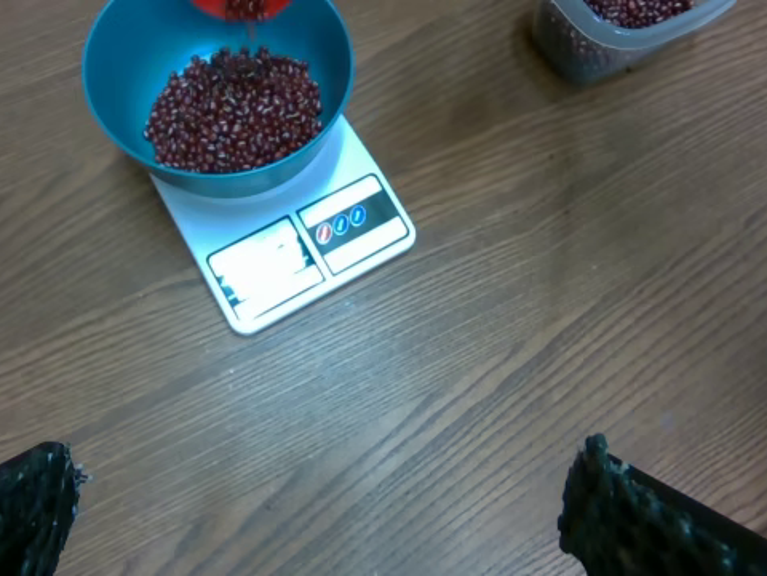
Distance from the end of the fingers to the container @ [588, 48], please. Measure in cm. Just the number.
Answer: 42.9
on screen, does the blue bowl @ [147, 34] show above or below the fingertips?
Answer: above
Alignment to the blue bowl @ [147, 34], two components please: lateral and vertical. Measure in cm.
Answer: left: 12.6; up: 7.3
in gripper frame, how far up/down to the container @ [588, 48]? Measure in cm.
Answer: up: 6.4
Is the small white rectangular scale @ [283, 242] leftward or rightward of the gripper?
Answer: left
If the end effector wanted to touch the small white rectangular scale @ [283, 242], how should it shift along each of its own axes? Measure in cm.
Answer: left: 3.3; down: 6.2; forward: 28.0
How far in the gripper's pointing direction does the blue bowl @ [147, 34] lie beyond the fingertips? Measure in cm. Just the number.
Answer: 32.7
